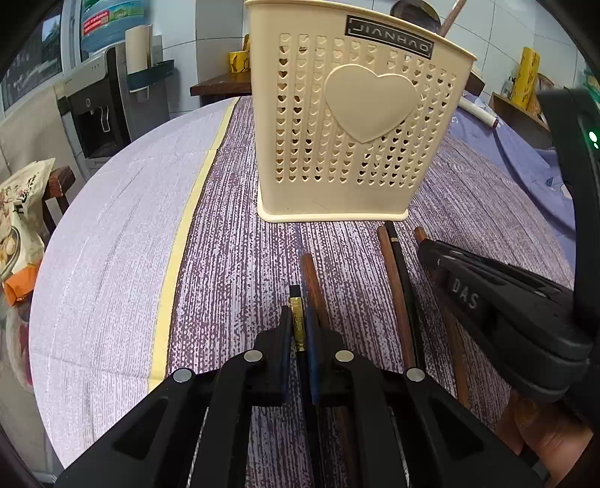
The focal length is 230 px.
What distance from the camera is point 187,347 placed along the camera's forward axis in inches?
4.43

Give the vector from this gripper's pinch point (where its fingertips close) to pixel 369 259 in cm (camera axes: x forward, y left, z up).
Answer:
(3.0, -5.0, 3.0)

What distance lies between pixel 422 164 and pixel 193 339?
19.3 centimetres

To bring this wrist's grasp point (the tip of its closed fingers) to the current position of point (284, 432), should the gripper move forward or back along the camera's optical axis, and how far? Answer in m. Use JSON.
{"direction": "back", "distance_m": 0.041}

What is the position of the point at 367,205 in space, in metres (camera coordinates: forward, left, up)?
(0.175, -0.054, 0.037)

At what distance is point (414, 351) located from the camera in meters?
0.118

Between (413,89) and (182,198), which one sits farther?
(182,198)

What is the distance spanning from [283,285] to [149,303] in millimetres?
92

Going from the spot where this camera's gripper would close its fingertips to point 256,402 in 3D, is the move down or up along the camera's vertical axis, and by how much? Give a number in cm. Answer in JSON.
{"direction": "down", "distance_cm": 1.7}

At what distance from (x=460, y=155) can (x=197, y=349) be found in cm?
47.8

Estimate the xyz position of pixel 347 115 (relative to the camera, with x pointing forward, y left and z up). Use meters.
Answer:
(0.112, -0.027, 0.078)

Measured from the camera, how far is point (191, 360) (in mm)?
108

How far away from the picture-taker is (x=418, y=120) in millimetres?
115

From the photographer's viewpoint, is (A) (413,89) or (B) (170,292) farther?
(B) (170,292)

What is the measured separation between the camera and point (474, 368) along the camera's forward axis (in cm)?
10.8

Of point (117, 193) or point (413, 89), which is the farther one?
point (117, 193)

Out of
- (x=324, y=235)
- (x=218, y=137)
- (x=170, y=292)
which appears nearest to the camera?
(x=170, y=292)

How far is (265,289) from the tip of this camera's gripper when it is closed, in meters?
0.026

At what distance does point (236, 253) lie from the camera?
156mm

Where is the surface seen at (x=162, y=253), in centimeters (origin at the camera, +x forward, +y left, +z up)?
(15.1, 10.3, -0.1)

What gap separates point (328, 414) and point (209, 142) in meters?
0.308

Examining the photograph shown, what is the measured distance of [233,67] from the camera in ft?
2.365

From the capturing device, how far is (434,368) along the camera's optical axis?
11.1cm

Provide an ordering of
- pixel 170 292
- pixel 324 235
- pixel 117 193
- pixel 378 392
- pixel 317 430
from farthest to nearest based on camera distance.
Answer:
pixel 117 193 > pixel 324 235 > pixel 170 292 > pixel 317 430 > pixel 378 392

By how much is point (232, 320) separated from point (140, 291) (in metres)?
0.072

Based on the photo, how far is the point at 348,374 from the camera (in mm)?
71

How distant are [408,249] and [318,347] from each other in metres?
0.122
